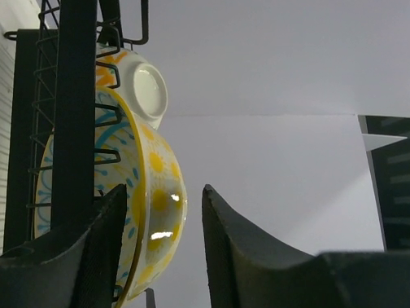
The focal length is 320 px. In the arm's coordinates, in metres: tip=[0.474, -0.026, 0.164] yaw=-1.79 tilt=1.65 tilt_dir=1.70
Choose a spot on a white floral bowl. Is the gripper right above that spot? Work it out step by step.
White floral bowl: at (144, 89)
Going straight down, the gripper lands at: (160, 204)
Error right in the image: about -0.169 m
Error up in the image: about -0.003 m
Image right, in the arm's axes = (cos(yaw), sin(yaw)) = (cos(-1.79), sin(-1.79)) = (-0.217, -0.976)
Image up, in the arm's axes = (-sin(yaw), cos(yaw)) = (0.976, -0.217)
Move = error right * image right + error up * image up = -0.169 * (-0.217, -0.976) + (-0.003) * (0.976, -0.217) = (0.034, 0.166) m
Target = tip + move = (0.474, -0.026) + (0.034, 0.166) = (0.508, 0.140) m
Length of the move = sqrt(0.034^2 + 0.166^2) = 0.169 m
Lined up (within 0.02 m)? 0.169 >= 0.02, so no
